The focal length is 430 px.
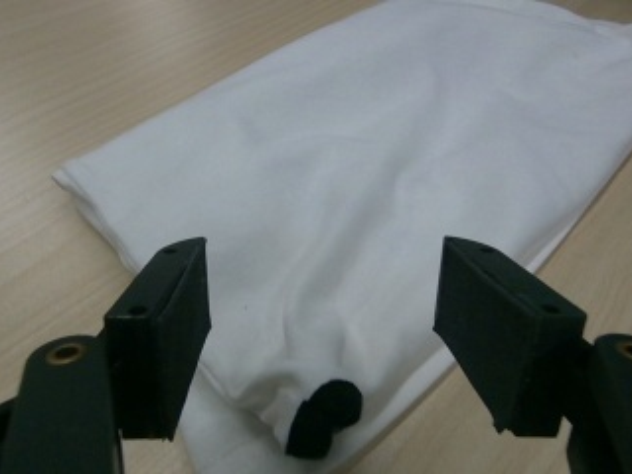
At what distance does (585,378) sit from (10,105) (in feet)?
0.98

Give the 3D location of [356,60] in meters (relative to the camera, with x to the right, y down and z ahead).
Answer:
(0.022, -0.096, 0.234)

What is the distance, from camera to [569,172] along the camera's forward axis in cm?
20.0

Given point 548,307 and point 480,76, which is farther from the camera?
point 480,76

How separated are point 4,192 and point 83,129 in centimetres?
5.4

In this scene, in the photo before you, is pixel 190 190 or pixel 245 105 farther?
pixel 245 105

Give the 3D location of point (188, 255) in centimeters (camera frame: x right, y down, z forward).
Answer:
(-2.7, 0.4, 8.9)

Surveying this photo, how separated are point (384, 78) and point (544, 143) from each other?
85mm

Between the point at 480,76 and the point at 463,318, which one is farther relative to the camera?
the point at 480,76

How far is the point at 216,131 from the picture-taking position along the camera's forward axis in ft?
0.64

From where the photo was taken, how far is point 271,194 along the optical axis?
0.17m

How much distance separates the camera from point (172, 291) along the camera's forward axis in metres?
0.08

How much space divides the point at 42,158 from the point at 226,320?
0.471ft

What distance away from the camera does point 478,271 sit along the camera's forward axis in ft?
0.28

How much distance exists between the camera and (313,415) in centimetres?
11.7

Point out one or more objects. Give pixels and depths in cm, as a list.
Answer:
- cloth [386, 166]: 18.9 cm

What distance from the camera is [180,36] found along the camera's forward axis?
0.30m

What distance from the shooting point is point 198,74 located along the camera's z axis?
265mm
